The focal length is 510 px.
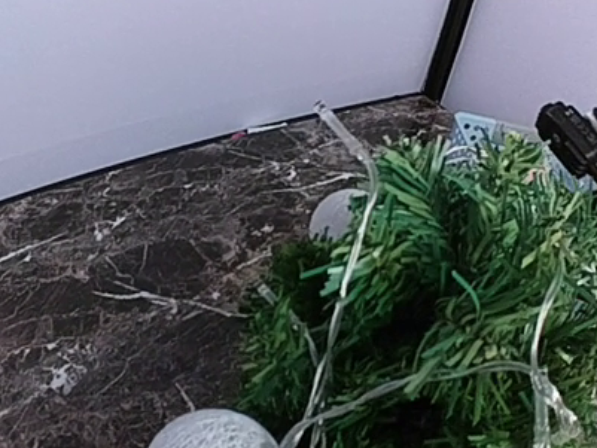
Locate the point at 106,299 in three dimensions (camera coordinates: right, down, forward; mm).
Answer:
(-174, 68, 437)

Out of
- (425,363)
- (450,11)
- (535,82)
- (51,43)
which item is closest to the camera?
(425,363)

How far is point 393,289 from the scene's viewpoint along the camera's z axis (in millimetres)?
171

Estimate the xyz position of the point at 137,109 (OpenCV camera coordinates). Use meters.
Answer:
(-0.195, -0.140, 0.592)

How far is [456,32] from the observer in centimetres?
84.4

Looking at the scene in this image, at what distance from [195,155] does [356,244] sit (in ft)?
1.614

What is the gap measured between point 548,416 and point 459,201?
78mm

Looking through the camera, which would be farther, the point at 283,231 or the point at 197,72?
the point at 197,72

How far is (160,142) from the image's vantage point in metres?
0.643

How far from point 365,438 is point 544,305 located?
0.079 metres

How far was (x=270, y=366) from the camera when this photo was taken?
7.03 inches

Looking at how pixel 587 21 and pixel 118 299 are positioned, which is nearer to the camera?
pixel 118 299

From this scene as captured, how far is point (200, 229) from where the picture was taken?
0.527 meters

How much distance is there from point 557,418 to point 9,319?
1.418 feet

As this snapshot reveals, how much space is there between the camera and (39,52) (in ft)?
1.535

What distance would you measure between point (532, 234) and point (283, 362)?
9.4 cm

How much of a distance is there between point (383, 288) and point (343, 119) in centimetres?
60.9

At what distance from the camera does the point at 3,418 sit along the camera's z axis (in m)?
0.330

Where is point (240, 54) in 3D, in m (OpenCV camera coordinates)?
(-0.075, -0.220, 0.636)

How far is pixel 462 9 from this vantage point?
2.674ft

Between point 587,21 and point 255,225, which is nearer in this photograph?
point 255,225

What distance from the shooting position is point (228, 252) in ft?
1.666

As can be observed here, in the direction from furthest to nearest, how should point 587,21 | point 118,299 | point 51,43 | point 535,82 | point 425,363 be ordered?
point 535,82 > point 587,21 > point 51,43 > point 118,299 > point 425,363
